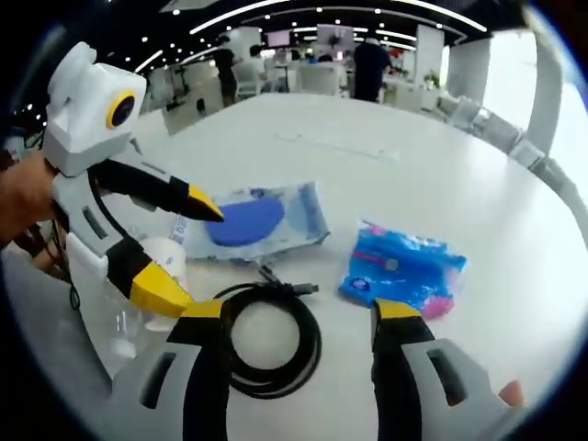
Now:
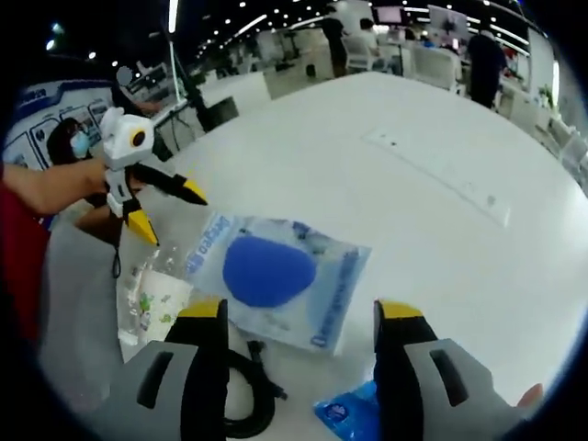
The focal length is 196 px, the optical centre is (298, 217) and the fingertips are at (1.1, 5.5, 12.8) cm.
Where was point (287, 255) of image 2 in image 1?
[257, 205]
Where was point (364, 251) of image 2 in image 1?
[311, 183]
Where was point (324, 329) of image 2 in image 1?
[312, 227]
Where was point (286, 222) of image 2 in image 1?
[244, 192]
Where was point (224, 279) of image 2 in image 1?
[214, 241]
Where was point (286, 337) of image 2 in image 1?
[288, 244]
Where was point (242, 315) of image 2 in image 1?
[243, 252]
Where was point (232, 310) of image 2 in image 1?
[234, 252]
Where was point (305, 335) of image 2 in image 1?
[301, 238]
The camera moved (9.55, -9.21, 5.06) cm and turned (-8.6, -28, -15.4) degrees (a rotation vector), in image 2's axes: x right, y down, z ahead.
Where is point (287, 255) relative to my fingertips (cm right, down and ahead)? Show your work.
Match in image 1: (257, 205)
Lens distortion: small
Without the rotation = (257, 205) rotated by (8.6, 28, 15.4) degrees = (363, 176)
Shift in y = 176 - 255 = -79 px
Pixels from centre = 176 - 217 = -41 px
Depth = (focal length * move down - pixels from centre * move ahead) / shift = (196 * (-9.21) - (-41) * 5.06) / (-79) = (-1805.16 - (-207.46)) / (-79) = -1597.7 / (-79) = 20.2 cm
Right of the camera: about -1.2 cm
Down from the camera: about 4.1 cm
Offset = (right, down, depth) - fingertips = (-1.2, 4.1, 20.2) - (1.1, 5.5, 12.8) = (-2.3, -1.4, 7.4) cm
Would the fingertips close on that exact spot? no
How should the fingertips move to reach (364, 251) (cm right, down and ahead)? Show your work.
Match in image 1: (311, 183)
Lens distortion: small
Without the rotation = (311, 183) rotated by (8.6, 28, 15.4) degrees = (438, 163)
Shift in y = 163 - 251 = -88 px
Pixels from centre = 163 - 217 = -54 px
Depth = (focal length * move down - pixels from centre * move ahead) / shift = (196 * (-9.21) - (-54) * 5.06) / (-88) = (-1805.16 - (-273.24)) / (-88) = -1531.92 / (-88) = 17.4 cm
Right of the camera: about 6.2 cm
Down from the camera: about 3.2 cm
Offset = (right, down, depth) - fingertips = (6.2, 3.2, 17.4) - (1.1, 5.5, 12.8) = (5.1, -2.3, 4.6) cm
Would the fingertips close on that exact spot? no
